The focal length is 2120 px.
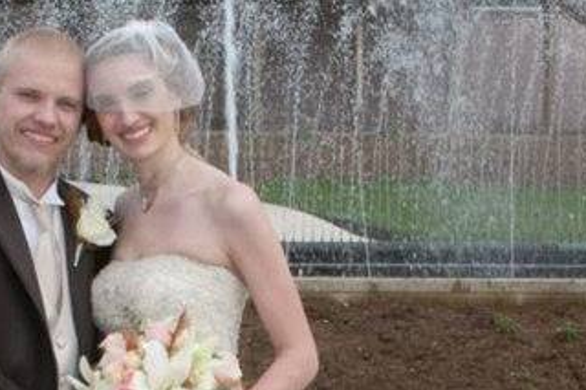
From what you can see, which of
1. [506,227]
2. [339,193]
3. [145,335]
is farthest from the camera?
[339,193]

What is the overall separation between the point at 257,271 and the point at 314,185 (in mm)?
19484

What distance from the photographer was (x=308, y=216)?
1836 centimetres

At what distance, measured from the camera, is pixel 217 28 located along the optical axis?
34519mm

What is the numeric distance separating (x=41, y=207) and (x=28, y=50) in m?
0.35

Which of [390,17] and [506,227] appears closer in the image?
[506,227]

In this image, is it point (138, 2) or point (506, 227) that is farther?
point (138, 2)

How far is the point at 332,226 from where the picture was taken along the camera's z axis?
17633 mm

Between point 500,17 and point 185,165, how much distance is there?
29596 millimetres

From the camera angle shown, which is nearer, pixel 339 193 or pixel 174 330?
pixel 174 330

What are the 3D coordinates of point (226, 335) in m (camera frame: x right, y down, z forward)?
(-0.15, 0.31, 4.71)

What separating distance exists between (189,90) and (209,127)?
2624 cm

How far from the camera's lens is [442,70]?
114ft

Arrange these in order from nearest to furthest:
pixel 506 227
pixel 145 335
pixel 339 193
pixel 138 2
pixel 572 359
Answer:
pixel 145 335
pixel 572 359
pixel 506 227
pixel 339 193
pixel 138 2

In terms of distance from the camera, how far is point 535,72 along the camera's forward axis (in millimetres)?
34465

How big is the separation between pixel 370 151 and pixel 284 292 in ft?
75.8

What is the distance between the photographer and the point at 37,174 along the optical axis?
454 cm

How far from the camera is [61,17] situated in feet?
106

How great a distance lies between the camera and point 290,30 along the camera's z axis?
34172 millimetres

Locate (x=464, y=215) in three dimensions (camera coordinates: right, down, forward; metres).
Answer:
(1.61, 0.19, 19.97)

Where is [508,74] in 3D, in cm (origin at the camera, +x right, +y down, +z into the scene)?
(349, -196, 3439)

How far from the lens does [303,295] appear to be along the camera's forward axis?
11231 mm

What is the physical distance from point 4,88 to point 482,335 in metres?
6.04
